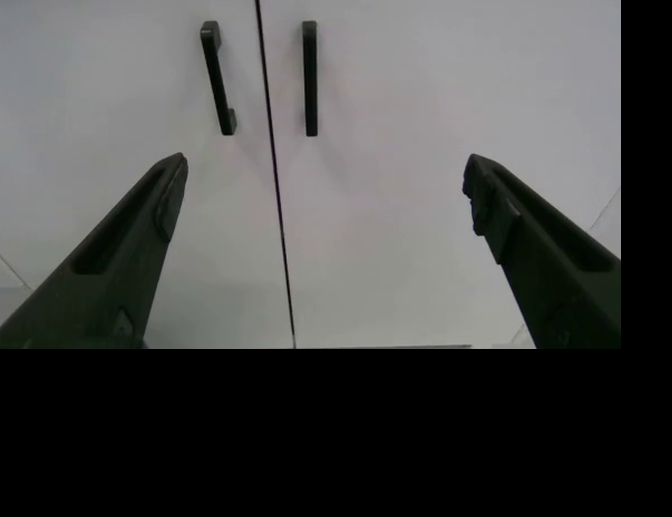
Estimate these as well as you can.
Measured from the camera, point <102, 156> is 39.1 centimetres away.
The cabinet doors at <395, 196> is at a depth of 43.3 centimetres.
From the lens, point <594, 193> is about 42.9 centimetres away.
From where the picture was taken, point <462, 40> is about 31.4 centimetres away.
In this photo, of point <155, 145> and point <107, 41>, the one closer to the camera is point <107, 41>.
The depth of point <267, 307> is 59.3 centimetres.
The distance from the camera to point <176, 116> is 36.0 centimetres.
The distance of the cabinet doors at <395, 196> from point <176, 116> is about 25.9 centimetres.
